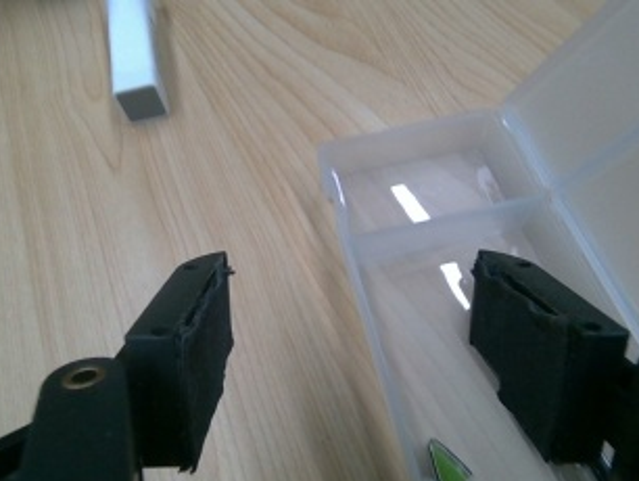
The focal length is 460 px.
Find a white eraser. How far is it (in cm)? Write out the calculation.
Position in the image: (136, 82)
Endpoints: (110, 62), (156, 56)
Span in pixels = √((156 − 110)² + (62 − 56)²) = 46 px
Actual span ≈ 2.0 cm
Depth = focal length × actual span ÷ span in pixels = 460 × 2.0 ÷ 46 = 20.0 cm
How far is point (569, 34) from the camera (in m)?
0.219
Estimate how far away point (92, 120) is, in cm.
21.1
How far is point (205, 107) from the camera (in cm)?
21.0
